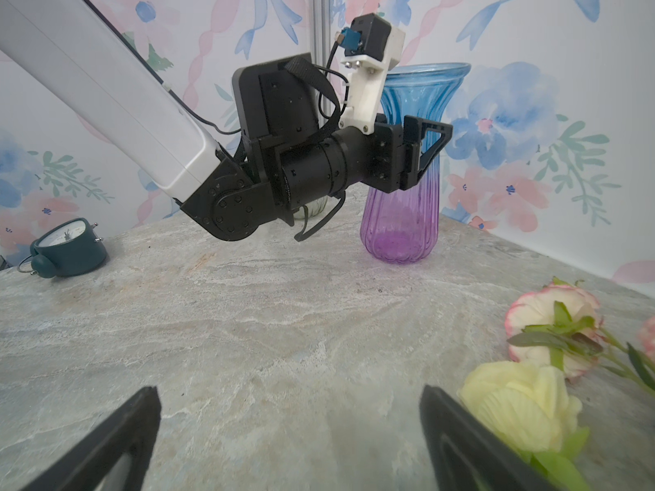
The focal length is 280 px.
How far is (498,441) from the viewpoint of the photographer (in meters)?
0.073

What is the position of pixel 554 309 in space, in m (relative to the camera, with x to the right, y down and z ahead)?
(0.193, 0.052, 0.268)

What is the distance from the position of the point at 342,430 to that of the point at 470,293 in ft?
0.731

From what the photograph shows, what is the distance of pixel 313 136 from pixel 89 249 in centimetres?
39.4

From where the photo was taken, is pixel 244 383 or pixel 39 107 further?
pixel 39 107

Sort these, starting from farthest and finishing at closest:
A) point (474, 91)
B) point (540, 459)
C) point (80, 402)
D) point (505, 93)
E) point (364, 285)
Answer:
point (474, 91) → point (505, 93) → point (364, 285) → point (80, 402) → point (540, 459)

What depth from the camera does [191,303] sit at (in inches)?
13.37

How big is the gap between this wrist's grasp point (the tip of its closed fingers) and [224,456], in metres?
0.170

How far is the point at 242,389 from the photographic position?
0.823 feet

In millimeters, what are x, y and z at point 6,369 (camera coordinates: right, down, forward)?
(-352, 129, 255)

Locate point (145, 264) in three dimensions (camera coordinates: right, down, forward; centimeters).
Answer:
(-29.2, 2.8, 40.6)

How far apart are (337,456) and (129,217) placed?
0.578m

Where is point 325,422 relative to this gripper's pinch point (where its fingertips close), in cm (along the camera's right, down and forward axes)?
(1.1, 8.9, 13.9)

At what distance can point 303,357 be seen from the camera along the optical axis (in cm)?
28.2

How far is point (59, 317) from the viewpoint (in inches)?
12.42

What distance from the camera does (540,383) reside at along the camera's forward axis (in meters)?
0.214

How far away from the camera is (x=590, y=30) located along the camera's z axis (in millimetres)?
351

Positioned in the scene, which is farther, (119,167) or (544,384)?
(119,167)

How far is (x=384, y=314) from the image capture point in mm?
331

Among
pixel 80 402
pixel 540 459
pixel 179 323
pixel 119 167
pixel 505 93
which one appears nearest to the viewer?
pixel 540 459

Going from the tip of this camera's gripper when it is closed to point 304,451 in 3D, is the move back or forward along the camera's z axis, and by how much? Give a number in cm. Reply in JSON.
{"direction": "forward", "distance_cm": 12.1}

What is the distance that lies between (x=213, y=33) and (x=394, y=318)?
58.2 centimetres

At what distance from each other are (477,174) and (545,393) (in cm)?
35.7

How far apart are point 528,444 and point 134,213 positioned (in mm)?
667

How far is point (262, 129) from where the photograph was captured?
224 mm

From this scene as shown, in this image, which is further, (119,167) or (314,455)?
(119,167)

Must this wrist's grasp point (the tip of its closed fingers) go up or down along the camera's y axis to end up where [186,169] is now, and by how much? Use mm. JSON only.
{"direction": "up", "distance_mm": 107}
